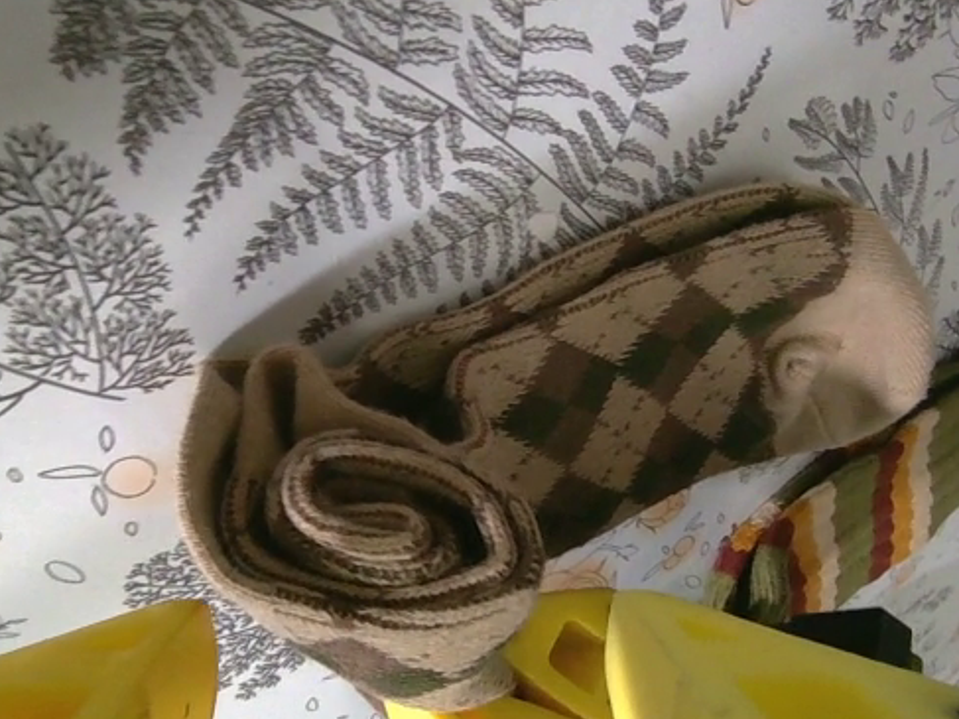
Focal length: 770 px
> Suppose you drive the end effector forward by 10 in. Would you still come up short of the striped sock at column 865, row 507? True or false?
False.
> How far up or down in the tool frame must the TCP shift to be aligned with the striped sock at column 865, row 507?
3.4 in down.
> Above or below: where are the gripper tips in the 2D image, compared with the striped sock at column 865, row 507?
Below.
